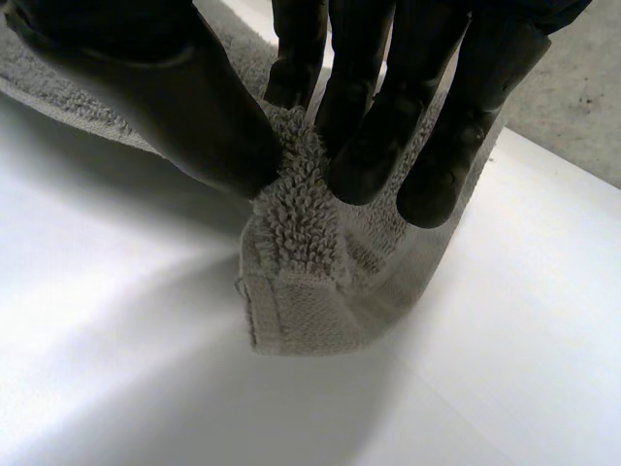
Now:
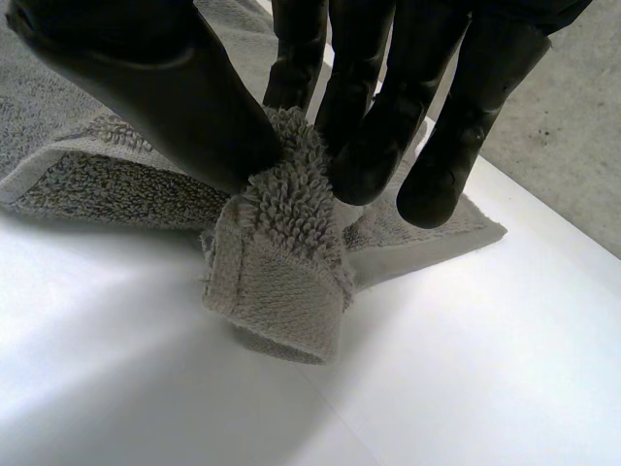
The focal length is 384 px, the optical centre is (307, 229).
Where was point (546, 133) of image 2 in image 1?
[588, 101]
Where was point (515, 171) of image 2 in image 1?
[557, 145]
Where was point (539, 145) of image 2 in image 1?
[581, 114]
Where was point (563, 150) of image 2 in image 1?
[608, 117]
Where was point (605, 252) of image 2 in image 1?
out of view
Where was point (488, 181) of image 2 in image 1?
[531, 157]
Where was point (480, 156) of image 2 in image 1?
[516, 136]
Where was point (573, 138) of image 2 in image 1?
[619, 102]
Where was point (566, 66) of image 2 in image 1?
[603, 28]
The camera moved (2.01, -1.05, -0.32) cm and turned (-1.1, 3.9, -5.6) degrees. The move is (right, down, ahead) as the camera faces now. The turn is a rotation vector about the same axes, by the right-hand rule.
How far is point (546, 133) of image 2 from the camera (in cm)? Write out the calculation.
Same point in image 1: (588, 101)
Lens distortion: small
Without the rotation = (588, 101) rotated by (1.1, -3.9, 5.6) degrees = (562, 125)
Parallax in x = 562 − 546 = 16 px
Pixels from centre = 562 − 307 = 255 px
Depth = (focal length × move right − pixels from centre × move ahead) ÷ parallax = (384 × 2.01 − 255 × (-0.32)) ÷ 16 = (771.84 − (-81.6)) ÷ 16 = 853.44 ÷ 16 = 53.3 cm
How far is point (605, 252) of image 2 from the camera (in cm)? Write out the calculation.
Same point in image 1: out of view, so can't triangulate
Depth ≈ 51.5 cm
